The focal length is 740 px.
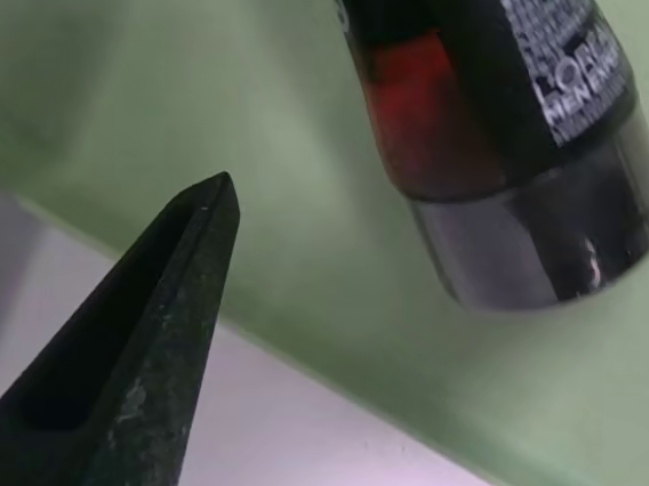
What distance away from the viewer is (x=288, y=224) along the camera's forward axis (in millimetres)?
178

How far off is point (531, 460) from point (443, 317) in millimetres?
46

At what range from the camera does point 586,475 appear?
0.185m

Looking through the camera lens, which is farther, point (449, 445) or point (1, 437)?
point (449, 445)

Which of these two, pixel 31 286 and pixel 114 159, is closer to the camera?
pixel 114 159

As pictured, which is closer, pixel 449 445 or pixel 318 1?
pixel 318 1

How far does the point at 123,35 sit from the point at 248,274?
0.061m

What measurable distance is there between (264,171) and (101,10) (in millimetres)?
49

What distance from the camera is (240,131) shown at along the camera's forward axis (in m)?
0.172

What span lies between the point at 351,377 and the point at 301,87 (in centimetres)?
7.2

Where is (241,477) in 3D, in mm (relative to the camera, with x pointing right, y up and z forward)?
(-22, -65, 214)

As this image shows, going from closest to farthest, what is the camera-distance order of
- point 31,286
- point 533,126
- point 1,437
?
1. point 1,437
2. point 533,126
3. point 31,286

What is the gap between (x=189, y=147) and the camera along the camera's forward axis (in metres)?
0.177

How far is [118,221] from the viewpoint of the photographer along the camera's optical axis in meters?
0.185

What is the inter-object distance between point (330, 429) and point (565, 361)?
0.066m

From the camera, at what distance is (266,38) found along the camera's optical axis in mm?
163

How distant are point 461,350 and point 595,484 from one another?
52 millimetres

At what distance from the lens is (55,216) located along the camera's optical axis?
181 mm

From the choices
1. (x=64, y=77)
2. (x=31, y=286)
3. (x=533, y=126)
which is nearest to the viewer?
(x=533, y=126)

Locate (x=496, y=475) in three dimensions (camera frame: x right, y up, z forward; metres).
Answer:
(0.044, -0.059, 0.185)

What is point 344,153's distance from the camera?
0.552 feet

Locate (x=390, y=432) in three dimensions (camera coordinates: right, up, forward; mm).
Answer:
(18, -50, 197)

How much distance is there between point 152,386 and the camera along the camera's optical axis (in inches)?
3.47
